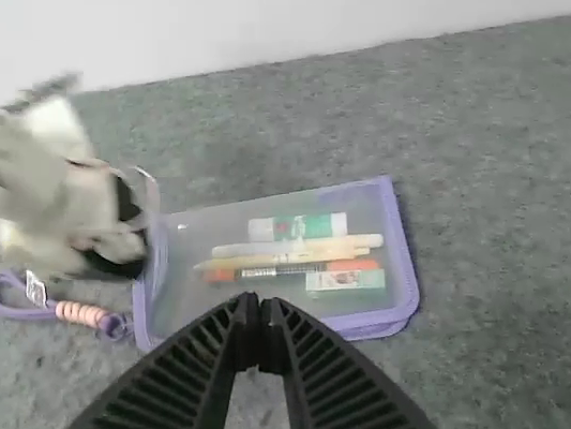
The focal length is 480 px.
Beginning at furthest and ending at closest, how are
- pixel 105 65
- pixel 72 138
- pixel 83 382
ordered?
pixel 105 65, pixel 83 382, pixel 72 138

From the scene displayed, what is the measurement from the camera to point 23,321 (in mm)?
410

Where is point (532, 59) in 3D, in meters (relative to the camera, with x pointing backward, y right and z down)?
(-0.472, 0.242, -0.151)

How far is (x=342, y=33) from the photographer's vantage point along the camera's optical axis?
0.521 metres

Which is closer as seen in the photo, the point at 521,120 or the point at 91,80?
the point at 521,120

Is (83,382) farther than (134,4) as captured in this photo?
No

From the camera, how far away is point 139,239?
29.1cm

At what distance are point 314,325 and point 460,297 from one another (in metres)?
0.269

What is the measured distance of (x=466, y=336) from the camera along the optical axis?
0.335 meters

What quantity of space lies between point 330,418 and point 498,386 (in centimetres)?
27.4

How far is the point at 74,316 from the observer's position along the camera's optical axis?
39.3 cm

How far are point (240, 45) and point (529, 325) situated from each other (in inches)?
15.50

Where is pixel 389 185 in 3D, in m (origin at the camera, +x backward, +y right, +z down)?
(-0.421, 0.091, -0.026)

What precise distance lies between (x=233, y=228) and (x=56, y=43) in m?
0.292

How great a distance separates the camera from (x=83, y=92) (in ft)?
1.883

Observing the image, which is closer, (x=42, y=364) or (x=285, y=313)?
(x=285, y=313)

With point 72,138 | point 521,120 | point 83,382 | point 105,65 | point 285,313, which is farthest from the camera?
point 105,65

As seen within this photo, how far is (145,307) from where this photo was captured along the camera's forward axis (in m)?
0.396

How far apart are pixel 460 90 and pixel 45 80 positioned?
0.452 meters

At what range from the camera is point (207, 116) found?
1.688ft

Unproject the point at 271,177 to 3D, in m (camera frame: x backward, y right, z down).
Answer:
(-0.451, -0.013, -0.034)

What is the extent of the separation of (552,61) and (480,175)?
0.157 m

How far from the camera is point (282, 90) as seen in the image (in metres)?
0.516
